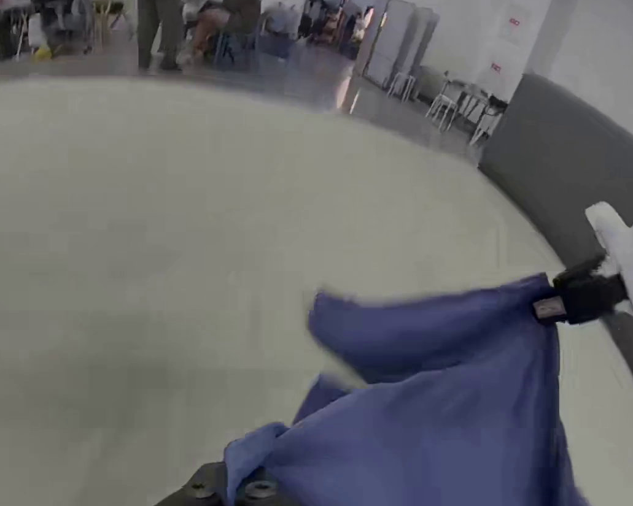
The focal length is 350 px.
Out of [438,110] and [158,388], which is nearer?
[158,388]

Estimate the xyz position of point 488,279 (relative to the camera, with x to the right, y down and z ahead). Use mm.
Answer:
(364, 43, 694)

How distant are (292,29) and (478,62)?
4.280 metres

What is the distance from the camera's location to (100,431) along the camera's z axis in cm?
22.7

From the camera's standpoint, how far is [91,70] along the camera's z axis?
279.0cm

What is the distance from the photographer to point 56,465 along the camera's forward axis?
18.7cm

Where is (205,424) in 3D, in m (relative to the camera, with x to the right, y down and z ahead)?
(-0.094, 0.153, 0.274)

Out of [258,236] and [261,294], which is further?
[258,236]

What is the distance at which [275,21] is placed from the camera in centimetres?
530.3

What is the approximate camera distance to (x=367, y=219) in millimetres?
677

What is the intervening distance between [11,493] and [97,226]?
35.4cm

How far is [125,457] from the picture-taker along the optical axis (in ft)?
0.724

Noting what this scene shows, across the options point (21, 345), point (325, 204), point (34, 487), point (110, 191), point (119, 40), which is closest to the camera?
point (34, 487)

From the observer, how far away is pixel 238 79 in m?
3.645

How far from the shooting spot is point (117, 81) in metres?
0.934

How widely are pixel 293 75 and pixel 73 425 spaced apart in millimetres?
5218

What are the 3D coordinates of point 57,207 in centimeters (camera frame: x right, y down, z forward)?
(-36.8, -8.2, 41.2)

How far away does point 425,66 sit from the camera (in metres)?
6.181

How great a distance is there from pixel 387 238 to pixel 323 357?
1.054ft

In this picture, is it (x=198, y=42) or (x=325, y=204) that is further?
(x=198, y=42)

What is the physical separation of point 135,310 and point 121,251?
0.100 metres

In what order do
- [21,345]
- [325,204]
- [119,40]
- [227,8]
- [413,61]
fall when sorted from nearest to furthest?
[21,345], [325,204], [227,8], [119,40], [413,61]

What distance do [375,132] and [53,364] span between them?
1.224 metres
